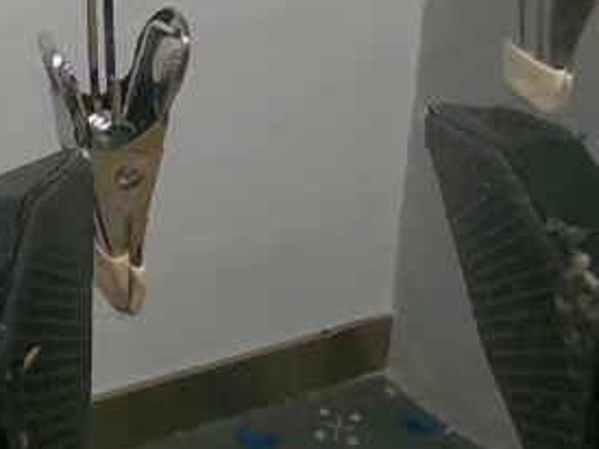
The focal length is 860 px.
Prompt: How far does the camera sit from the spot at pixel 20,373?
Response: 7.0 cm

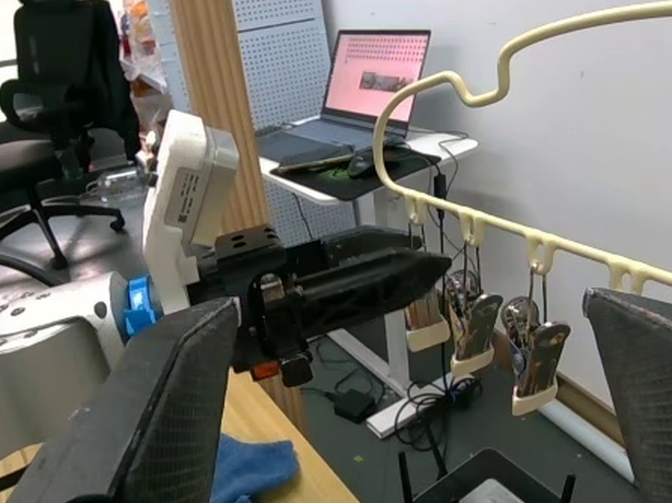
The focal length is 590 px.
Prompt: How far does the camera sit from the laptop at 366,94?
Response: 142.3 cm

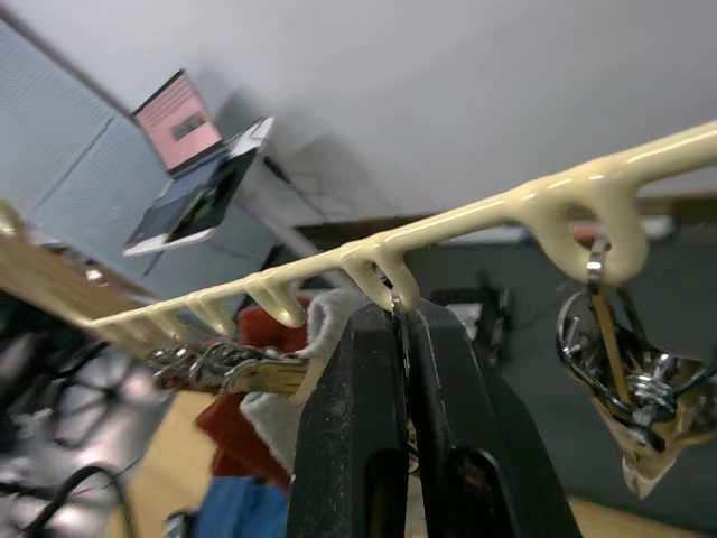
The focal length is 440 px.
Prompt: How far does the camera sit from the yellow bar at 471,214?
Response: 7.8 cm

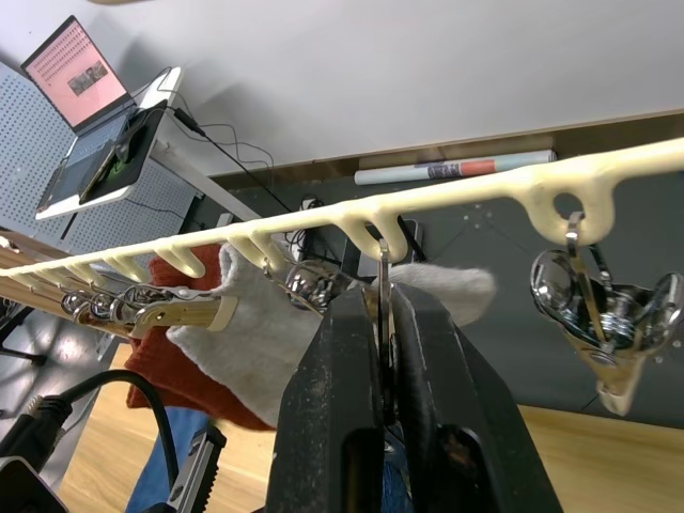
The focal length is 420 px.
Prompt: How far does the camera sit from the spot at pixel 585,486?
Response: 25.2 cm

